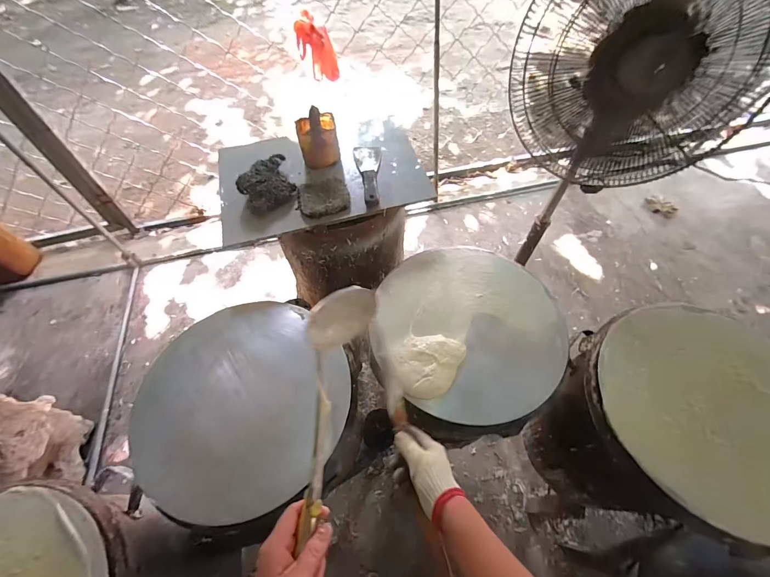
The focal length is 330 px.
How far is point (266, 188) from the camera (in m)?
0.742
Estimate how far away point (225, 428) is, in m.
0.599
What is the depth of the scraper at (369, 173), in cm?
80.2
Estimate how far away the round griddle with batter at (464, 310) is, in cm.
69.6
